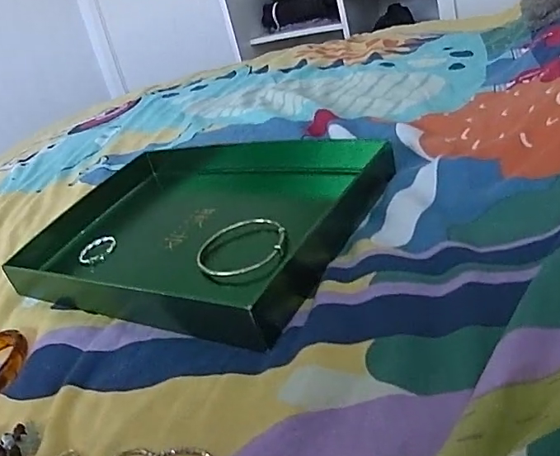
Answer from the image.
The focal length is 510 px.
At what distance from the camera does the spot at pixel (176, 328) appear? Maybe 31.5 centimeters.
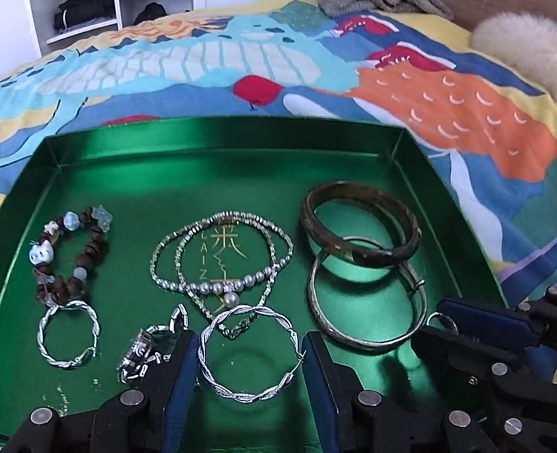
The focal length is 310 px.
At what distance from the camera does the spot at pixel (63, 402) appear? Maybe 10.3 centimeters.
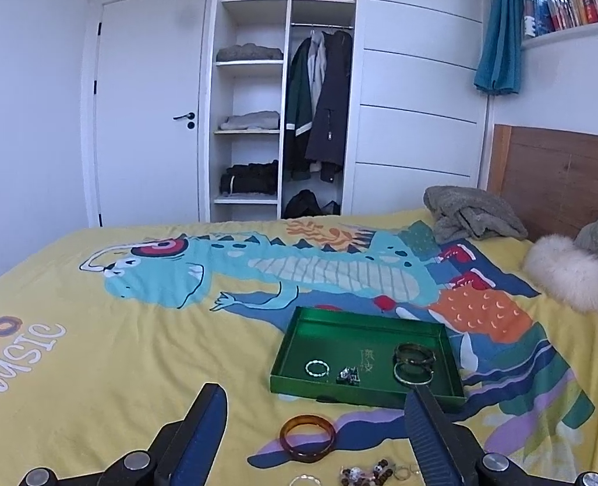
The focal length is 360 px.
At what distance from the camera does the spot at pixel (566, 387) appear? Maybe 41.5 centimeters.
